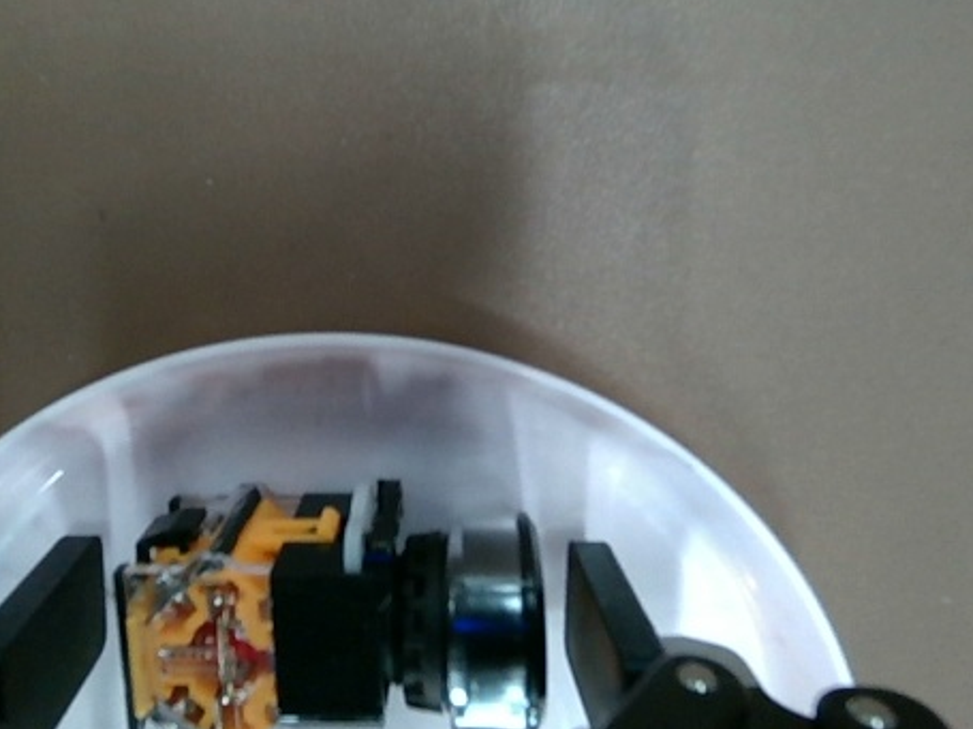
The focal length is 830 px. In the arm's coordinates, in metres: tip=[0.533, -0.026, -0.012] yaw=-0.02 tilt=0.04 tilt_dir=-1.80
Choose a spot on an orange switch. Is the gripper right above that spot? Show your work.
Orange switch: pixel (319, 621)
Where the gripper would land: (344, 565)
Offset right in the image ≈ -0.001 m
Offset up in the image ≈ 0.012 m (as if seen from straight overhead; perspective puts the point's pixel below the landing spot)
Image right, in the arm's axes = (cos(yaw), sin(yaw)) = (cos(-0.02), sin(-0.02)) = (1.000, -0.020)
Image up, in the arm's axes = (-sin(yaw), cos(yaw)) = (0.020, 1.000)
Move = offset right × image right + offset up × image up = -0.001 × (1.000, -0.020) + 0.012 × (0.020, 1.000) = (-0.001, 0.012) m
Goal = tip + move = (0.533, -0.026) + (-0.001, 0.012) = (0.532, -0.014) m
Length of the move = √((-0.001)² + 0.012²) = 0.012 m
Lined up (within 0.02 m)? 0.012 < 0.02, so yes
